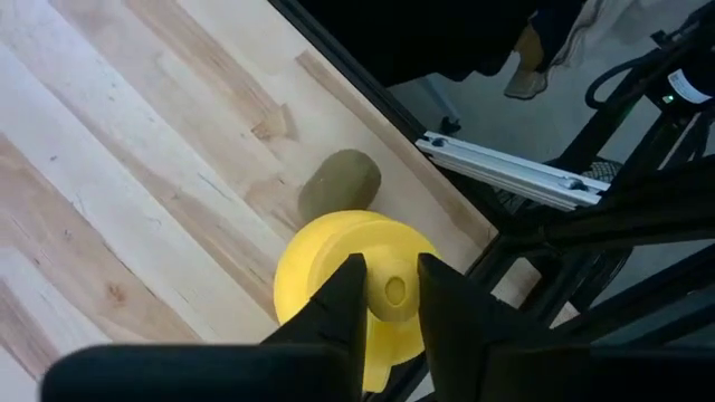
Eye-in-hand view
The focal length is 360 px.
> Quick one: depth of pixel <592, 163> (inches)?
about 13.3 inches
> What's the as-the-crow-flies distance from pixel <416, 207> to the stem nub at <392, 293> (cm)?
about 21.2 centimetres
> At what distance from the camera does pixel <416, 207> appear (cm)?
about 31.1 centimetres
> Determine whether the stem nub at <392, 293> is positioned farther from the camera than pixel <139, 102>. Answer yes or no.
no
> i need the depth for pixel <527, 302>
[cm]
about 30.2 centimetres
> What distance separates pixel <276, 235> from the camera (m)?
about 0.284 metres
